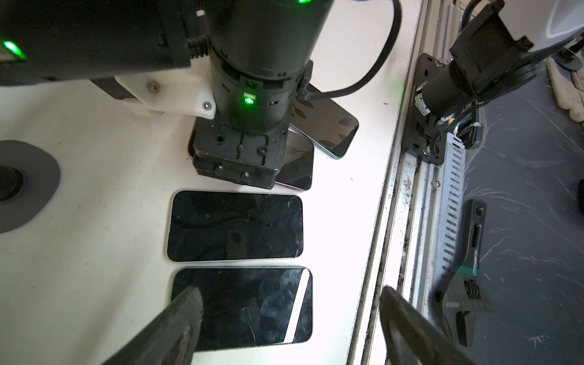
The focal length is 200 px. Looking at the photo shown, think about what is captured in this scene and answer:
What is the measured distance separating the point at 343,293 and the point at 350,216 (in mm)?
87

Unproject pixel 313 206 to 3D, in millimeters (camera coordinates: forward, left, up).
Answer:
(262, -28, -30)

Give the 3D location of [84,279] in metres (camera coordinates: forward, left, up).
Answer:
(0.194, 0.197, -0.086)

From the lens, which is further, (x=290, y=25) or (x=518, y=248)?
(x=518, y=248)

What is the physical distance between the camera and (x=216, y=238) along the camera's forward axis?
0.722 feet

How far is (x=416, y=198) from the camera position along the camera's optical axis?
301 millimetres

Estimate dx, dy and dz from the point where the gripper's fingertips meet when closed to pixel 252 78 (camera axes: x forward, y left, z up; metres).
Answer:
(0.008, 0.019, 0.099)

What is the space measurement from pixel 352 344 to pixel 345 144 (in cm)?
23.2

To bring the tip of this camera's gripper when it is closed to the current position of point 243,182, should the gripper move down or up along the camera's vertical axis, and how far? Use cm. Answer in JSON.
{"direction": "up", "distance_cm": 5.0}

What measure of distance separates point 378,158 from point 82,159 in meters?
0.364

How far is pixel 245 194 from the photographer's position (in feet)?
0.783

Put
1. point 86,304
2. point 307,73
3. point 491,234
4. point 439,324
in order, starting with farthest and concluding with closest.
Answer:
1. point 491,234
2. point 439,324
3. point 86,304
4. point 307,73

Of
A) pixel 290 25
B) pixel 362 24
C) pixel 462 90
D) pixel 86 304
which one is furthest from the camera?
pixel 362 24

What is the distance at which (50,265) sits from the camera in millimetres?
190

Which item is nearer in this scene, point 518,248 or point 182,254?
point 182,254

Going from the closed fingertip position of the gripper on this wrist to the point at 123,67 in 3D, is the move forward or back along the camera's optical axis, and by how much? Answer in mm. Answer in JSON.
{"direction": "back", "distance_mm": 29}

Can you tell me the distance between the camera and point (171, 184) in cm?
23.1

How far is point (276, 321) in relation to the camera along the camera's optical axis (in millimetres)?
215

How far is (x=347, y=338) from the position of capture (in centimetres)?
23.2

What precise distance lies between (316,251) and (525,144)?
454 millimetres

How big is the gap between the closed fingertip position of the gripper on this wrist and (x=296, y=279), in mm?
145

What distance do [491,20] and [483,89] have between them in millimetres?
67

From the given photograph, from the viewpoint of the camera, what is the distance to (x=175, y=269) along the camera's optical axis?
0.212 meters

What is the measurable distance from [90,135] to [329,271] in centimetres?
30.9

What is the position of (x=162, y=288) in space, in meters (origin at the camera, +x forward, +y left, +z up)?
(0.205, 0.131, -0.101)

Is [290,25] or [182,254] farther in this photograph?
[182,254]

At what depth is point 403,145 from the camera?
31.3 cm
